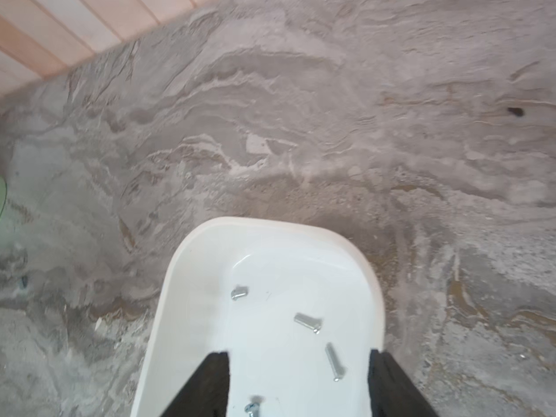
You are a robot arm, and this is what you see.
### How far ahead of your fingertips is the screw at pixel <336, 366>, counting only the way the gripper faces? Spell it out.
nine centimetres

